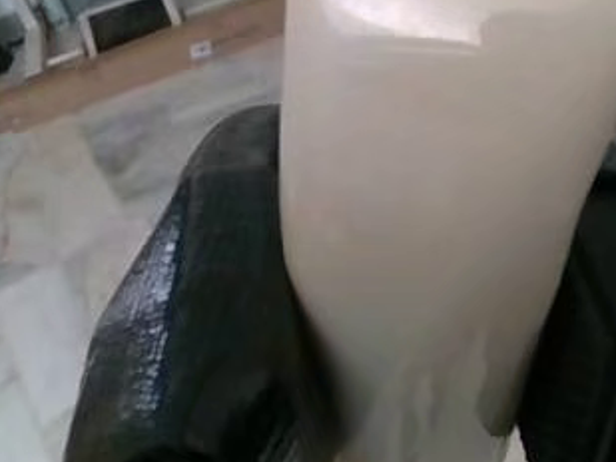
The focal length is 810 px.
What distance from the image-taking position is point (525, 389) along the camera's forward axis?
2.97 inches

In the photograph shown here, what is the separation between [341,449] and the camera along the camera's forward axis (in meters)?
0.07

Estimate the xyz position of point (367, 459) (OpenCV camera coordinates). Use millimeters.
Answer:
(5, 20, 72)

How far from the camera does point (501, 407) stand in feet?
0.24

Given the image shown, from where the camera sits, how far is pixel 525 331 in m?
0.07

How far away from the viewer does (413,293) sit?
2.46 inches

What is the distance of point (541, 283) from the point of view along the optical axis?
0.218 ft

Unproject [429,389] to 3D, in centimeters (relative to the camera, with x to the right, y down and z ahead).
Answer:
(1.0, 1.3, 6.9)

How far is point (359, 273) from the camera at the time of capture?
63 millimetres

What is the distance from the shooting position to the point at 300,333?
0.07 m

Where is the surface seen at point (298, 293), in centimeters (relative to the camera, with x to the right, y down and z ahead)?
(-0.1, 0.5, 6.9)

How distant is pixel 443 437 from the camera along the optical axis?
0.07 meters
